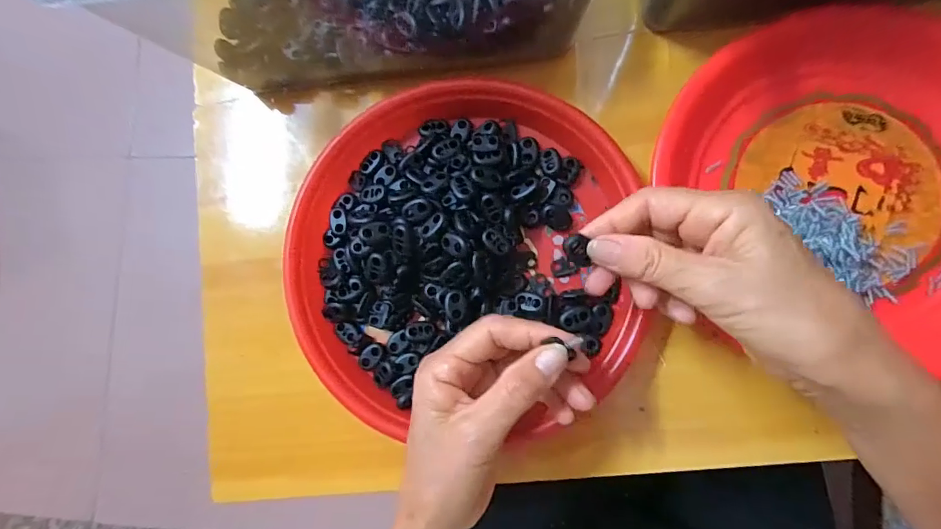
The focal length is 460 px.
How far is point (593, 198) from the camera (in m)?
0.29
